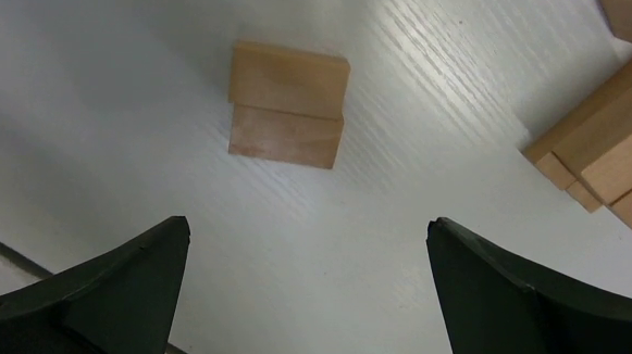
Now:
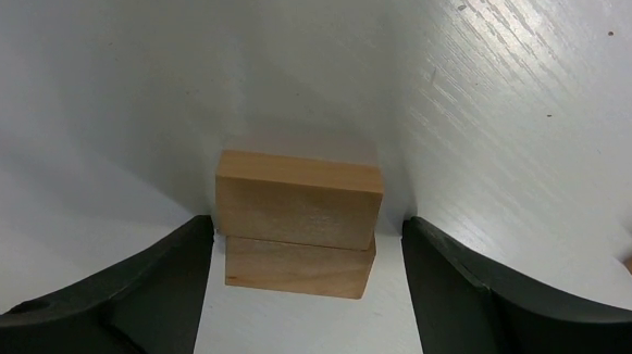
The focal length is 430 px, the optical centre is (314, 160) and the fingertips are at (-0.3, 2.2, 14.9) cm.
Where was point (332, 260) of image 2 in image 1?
[312, 129]
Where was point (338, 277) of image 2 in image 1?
[316, 145]
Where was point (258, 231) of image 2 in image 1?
[259, 101]
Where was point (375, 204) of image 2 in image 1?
[344, 79]
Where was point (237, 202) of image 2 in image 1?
[247, 72]
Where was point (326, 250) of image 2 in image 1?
[309, 120]
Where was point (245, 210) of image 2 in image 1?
[252, 80]
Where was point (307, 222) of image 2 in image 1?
[296, 94]
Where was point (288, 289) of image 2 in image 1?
[278, 157]
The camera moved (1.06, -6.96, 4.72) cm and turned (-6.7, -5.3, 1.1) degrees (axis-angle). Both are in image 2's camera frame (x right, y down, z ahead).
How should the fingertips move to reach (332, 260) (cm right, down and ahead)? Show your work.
Match in image 1: (312, 129)
Lens distortion: small
Without the rotation = (312, 129) rotated by (6.7, 5.3, -1.1) degrees = (351, 77)
Parallax in y = 77 - 260 = -183 px
Pixels from centre = 77 - 160 = -83 px
Depth = (focal length · move down - pixels from centre · move ahead) / parallax = (430 · (-6.96) - (-83) · 4.72) / (-183) = (-2992.8 - (-391.76)) / (-183) = -2601.04 / (-183) = 14.2 cm
Right of the camera = (x - centre x) · depth / focal length = (332 - 314) · 14.2 / 430 = 0.6 cm
Down from the camera = (y - centre y) · depth / focal length = (260 - 160) · 14.2 / 430 = 3.3 cm
From the fingertips = (right, down, depth) - fingertips = (0.6, 3.3, 14.2) - (-0.3, 2.2, 14.9) = (0.9, 1.1, -0.7) cm
Would the fingertips close on that exact spot? yes
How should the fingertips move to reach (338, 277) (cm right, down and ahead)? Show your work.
Match in image 1: (316, 145)
Lens distortion: small
Without the rotation = (316, 145) rotated by (6.7, 5.3, -1.1) degrees = (355, 94)
Parallax in y = 94 - 277 = -183 px
Pixels from centre = 94 - 160 = -66 px
Depth = (focal length · move down - pixels from centre · move ahead) / parallax = (430 · (-6.96) - (-66) · 4.72) / (-183) = (-2992.8 - (-311.52)) / (-183) = -2681.28 / (-183) = 14.7 cm
Right of the camera = (x - centre x) · depth / focal length = (338 - 314) · 14.7 / 430 = 0.8 cm
Down from the camera = (y - centre y) · depth / focal length = (277 - 160) · 14.7 / 430 = 4.0 cm
From the fingertips = (right, down, depth) - fingertips = (0.8, 4.0, 14.7) - (-0.3, 2.2, 14.9) = (1.1, 1.8, -0.2) cm
Would the fingertips close on that exact spot? yes
